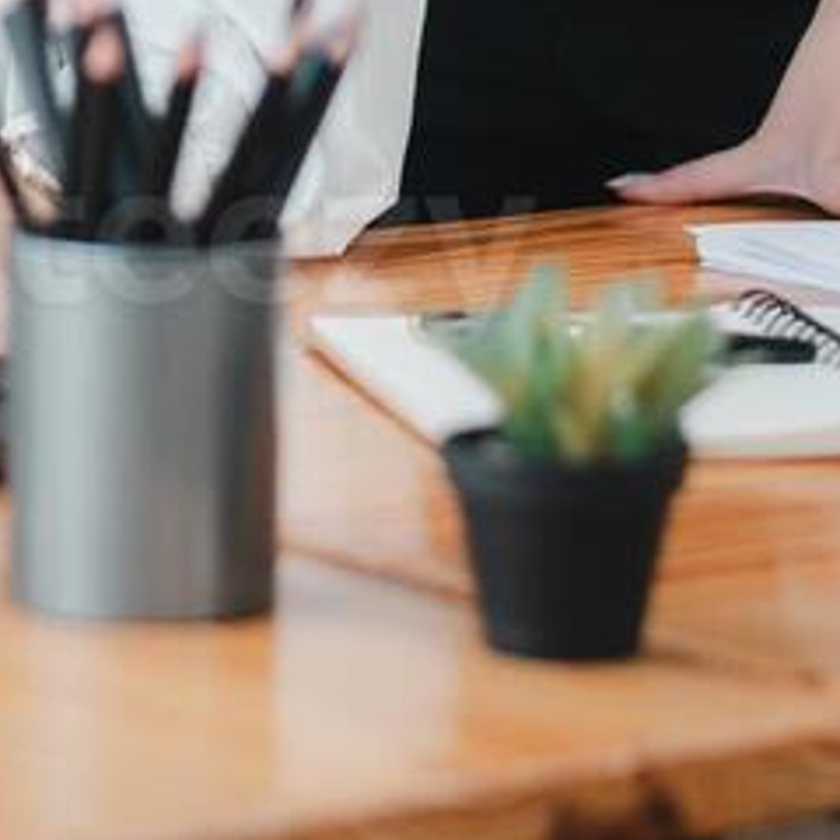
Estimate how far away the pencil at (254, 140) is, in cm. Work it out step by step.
Opposite edges: (292, 57), (223, 243)
Physical size parallel to the image plane ~ 5.6 cm
Size in the image = sqrt((292 - 223)**2 + (243 - 57)**2) = 198 px
Focal length ~ 8270 px
Distance from the camera = focal length * physical size / size in the image = 8270 * 5.6 / 198 = 233.9 cm
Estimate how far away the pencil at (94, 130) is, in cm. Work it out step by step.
Opposite edges: (110, 23), (88, 236)
Physical size parallel to the image plane ~ 6.1 cm
Size in the image = sqrt((110 - 88)**2 + (236 - 23)**2) = 214 px
Distance from the camera = focal length * physical size / size in the image = 8270 * 6.1 / 214 = 235.7 cm
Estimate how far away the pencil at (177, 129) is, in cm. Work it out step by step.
Opposite edges: (194, 45), (166, 236)
Physical size parallel to the image plane ~ 5.4 cm
Size in the image = sqrt((194 - 166)**2 + (236 - 45)**2) = 193 px
Distance from the camera = focal length * physical size / size in the image = 8270 * 5.4 / 193 = 231.4 cm
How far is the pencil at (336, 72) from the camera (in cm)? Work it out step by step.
Opposite edges: (354, 18), (281, 207)
Physical size parallel to the image plane ~ 5.8 cm
Size in the image = sqrt((354 - 281)**2 + (207 - 18)**2) = 203 px
Distance from the camera = focal length * physical size / size in the image = 8270 * 5.8 / 203 = 236.3 cm
